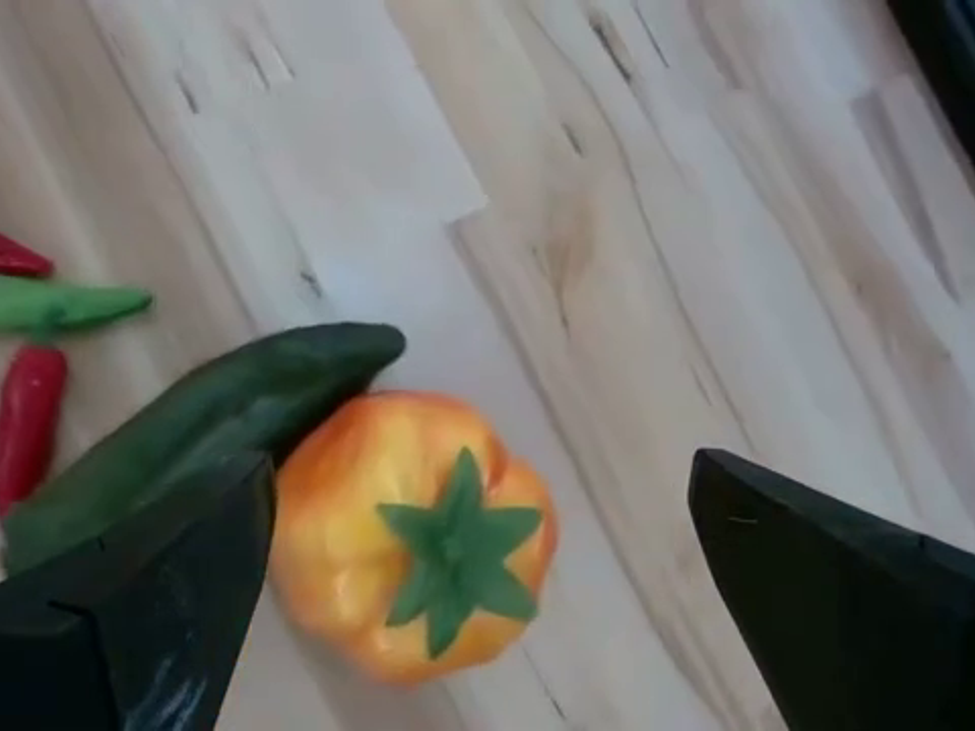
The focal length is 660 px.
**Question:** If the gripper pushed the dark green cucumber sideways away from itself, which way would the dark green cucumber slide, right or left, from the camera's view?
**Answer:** left

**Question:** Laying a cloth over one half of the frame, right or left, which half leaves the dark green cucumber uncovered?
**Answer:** right

